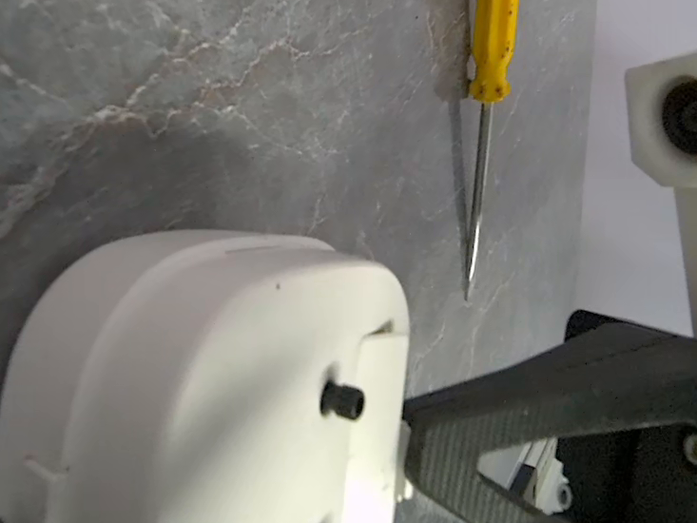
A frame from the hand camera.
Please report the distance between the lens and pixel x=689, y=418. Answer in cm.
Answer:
Roughly 14.3 centimeters.
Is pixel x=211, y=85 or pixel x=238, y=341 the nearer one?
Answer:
Pixel x=238, y=341.
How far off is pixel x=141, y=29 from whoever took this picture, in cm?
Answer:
Roughly 12.0 centimeters.
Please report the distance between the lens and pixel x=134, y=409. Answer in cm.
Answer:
Roughly 9.4 centimeters.
